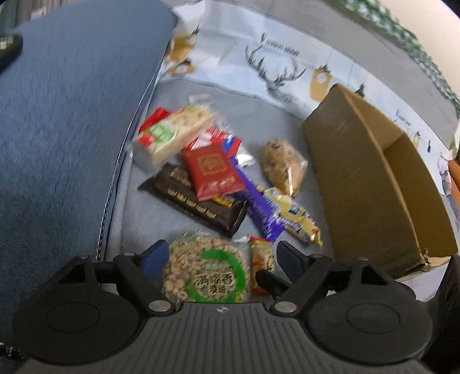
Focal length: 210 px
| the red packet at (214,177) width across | 0.050 m |
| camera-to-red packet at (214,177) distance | 0.237 m |
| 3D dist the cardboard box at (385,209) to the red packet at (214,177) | 0.209 m |
